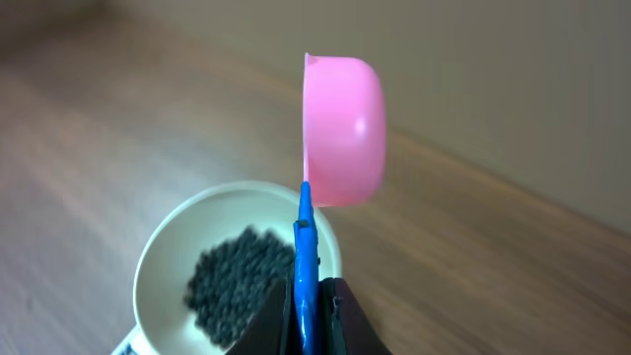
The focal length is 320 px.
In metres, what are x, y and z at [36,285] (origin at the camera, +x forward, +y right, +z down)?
(0.358, -0.312, 0.123)

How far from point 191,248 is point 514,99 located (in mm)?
399

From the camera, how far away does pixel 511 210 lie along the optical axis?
0.420 metres

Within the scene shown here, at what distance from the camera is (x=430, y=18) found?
14.62 inches

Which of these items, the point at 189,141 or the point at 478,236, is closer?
the point at 478,236

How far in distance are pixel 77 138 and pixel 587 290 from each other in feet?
2.354

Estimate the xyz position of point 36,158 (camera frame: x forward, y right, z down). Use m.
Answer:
(0.472, -0.411, -0.028)

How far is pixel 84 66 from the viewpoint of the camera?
0.612 meters

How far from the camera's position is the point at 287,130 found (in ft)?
1.666

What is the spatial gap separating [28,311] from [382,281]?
388mm

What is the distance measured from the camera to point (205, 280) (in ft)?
1.037

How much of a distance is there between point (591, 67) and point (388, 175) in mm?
243

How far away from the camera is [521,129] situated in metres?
0.393

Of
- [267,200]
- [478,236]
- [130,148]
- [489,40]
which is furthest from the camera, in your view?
[130,148]

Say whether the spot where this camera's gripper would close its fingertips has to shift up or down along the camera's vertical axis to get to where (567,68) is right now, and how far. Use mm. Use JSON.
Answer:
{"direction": "up", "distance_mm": 146}

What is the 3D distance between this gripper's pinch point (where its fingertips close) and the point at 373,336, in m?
0.035

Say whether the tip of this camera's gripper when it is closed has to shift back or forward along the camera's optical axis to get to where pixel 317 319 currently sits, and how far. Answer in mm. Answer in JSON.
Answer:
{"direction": "back", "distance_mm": 19}

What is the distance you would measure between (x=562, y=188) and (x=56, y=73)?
0.856m

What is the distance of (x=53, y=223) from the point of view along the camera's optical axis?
0.406m

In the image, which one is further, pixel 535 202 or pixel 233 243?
pixel 535 202

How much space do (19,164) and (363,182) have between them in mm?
559

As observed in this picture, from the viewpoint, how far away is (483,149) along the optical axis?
44.1cm

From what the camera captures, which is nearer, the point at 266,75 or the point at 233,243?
the point at 233,243

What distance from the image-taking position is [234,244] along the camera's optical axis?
13.19 inches

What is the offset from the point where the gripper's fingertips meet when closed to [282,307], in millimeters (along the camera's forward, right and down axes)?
(-22, -7, -5)

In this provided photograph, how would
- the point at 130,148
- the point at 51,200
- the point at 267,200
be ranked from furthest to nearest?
the point at 130,148 → the point at 51,200 → the point at 267,200

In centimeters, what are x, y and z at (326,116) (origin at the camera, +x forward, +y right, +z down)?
(13.1, 0.6, -2.4)
